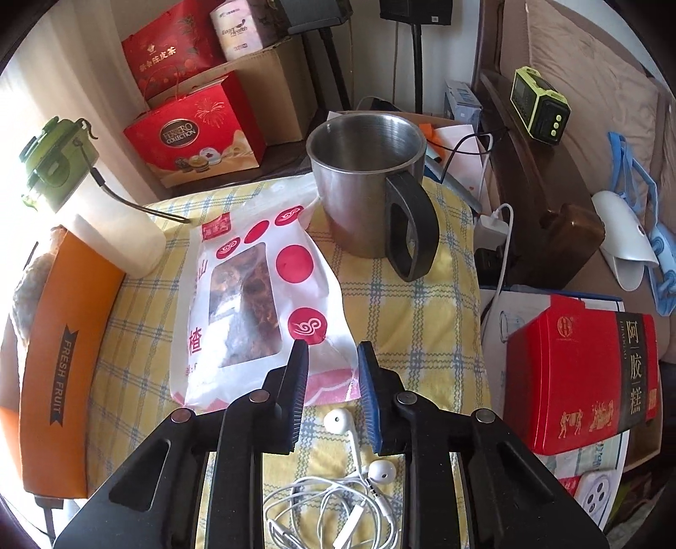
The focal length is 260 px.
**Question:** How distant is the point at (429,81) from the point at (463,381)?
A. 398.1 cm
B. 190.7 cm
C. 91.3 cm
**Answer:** C. 91.3 cm

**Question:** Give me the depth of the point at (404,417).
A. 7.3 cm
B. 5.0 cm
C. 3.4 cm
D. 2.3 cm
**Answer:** A. 7.3 cm

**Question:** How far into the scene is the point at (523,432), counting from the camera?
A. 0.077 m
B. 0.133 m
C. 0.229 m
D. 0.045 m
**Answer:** B. 0.133 m

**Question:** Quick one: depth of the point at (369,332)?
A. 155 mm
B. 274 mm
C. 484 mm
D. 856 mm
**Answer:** A. 155 mm

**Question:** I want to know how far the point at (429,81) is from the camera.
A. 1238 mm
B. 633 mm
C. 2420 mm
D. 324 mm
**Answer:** B. 633 mm

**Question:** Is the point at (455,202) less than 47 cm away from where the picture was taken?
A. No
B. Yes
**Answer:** B. Yes

